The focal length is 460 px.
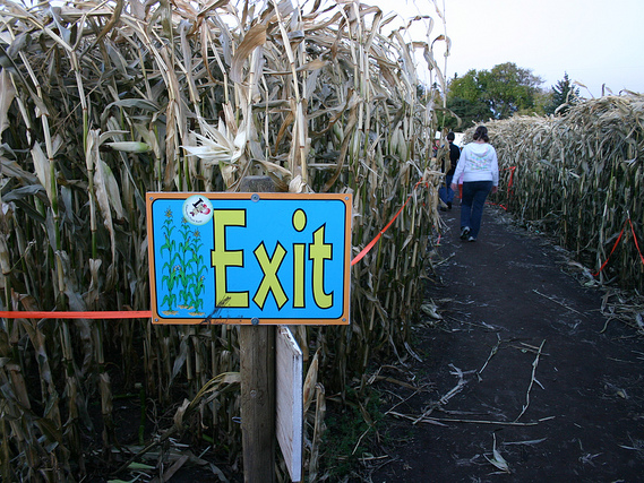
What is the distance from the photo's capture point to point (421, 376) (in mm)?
3460

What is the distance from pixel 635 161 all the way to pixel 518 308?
2061 millimetres

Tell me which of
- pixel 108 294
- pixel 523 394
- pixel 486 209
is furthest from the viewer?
pixel 486 209

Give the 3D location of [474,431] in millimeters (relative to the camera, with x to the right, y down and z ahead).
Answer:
(942, 1172, 2833)

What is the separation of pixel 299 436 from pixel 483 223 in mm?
9524

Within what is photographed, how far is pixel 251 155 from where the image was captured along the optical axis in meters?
1.66

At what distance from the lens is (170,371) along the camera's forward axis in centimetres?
245

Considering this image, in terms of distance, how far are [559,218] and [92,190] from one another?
7.70 metres

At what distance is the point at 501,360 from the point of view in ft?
12.4

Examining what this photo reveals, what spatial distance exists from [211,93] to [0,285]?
137 cm

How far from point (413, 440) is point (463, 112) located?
1872 inches

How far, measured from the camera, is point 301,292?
1.39 meters

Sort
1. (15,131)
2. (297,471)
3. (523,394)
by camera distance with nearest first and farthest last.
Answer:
(297,471) → (15,131) → (523,394)

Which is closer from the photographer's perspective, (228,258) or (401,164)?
(228,258)

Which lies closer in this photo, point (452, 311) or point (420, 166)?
point (420, 166)

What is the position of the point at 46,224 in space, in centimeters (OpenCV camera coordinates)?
(-118, -7, 196)

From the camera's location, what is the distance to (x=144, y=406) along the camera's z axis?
244 cm

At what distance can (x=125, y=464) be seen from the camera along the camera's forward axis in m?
2.22

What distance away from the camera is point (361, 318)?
2.97 m

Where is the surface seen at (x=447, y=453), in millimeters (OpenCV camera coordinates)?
(719, 1211, 2630)

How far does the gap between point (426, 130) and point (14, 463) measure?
3.56 metres

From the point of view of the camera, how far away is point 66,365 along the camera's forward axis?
198 cm
